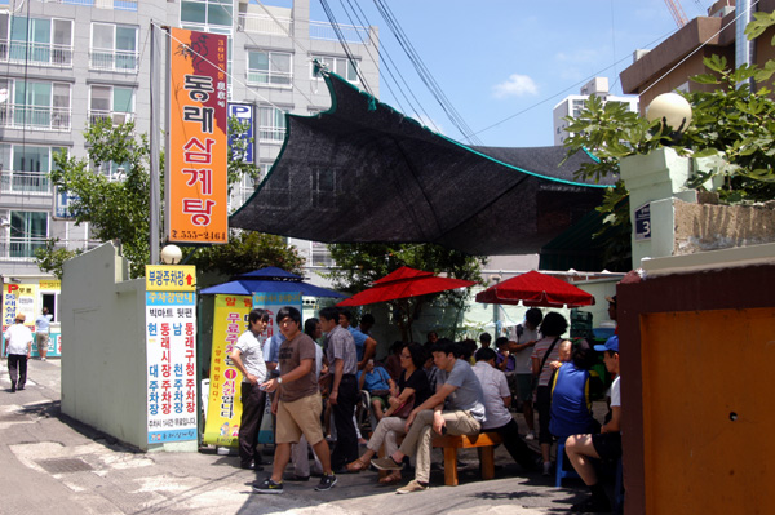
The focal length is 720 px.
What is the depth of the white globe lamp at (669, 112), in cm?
527.7
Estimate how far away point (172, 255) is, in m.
9.688
